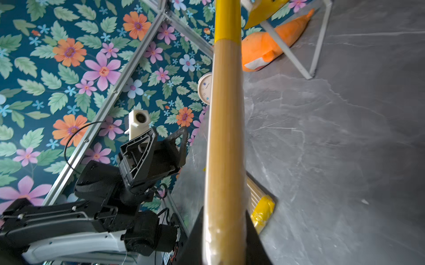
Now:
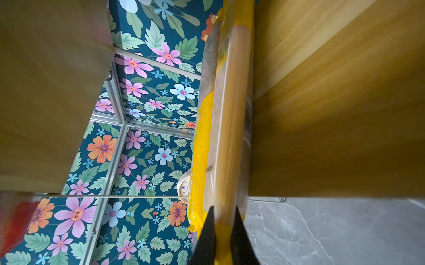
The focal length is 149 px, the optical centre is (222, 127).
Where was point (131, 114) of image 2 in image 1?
[173, 2]
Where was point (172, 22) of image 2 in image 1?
out of view
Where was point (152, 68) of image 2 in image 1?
out of view
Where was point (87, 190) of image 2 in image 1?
[116, 56]
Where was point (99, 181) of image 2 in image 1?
[127, 53]
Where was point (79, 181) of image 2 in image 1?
[110, 43]
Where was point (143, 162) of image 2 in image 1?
[168, 59]
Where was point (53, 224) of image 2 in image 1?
[83, 68]
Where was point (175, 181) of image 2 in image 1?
[191, 90]
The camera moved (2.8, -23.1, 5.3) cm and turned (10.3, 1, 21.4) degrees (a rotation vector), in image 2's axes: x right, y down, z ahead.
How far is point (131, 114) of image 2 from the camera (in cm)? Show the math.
Same point in image 1: (173, 2)
Lens distortion: small, but non-square pixels can throw off triangulation
Estimated depth ~ 69.4 cm
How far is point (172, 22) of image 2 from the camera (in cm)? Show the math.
Same point in image 1: out of view, so can't triangulate
Estimated depth ~ 31.5 cm
